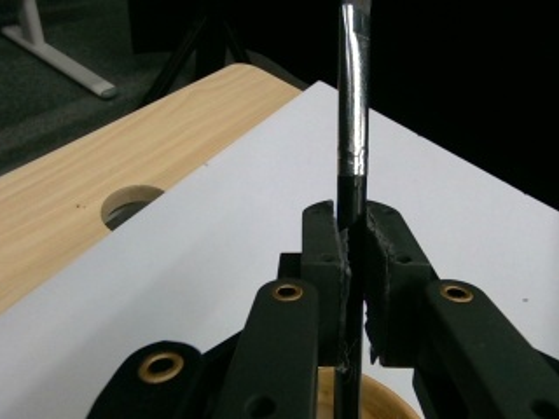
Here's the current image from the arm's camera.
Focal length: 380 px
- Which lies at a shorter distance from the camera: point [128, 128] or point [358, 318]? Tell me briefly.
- The closer one is point [358, 318].
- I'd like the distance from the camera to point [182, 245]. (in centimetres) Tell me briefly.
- About 24.5 centimeters from the camera.
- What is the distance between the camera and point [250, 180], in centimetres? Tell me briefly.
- I'd say 29.6 centimeters.
